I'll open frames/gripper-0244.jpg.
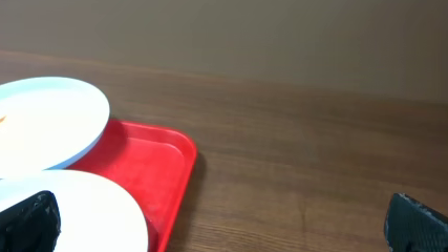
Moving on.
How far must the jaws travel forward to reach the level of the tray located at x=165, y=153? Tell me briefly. Something like 10.3 inches.
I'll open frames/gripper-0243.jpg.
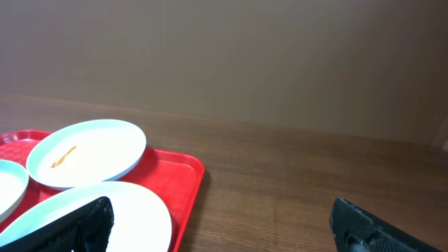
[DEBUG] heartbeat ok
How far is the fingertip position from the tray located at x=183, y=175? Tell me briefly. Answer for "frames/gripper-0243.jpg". 12.2 inches from the fingertips.
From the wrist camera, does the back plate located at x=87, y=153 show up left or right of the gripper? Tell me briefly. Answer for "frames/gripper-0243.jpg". That's left.
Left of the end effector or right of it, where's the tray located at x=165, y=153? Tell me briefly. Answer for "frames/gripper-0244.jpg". For the tray located at x=165, y=153, it's left.
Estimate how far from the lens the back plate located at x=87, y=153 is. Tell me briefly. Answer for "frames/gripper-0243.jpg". Maybe 16.2 inches.
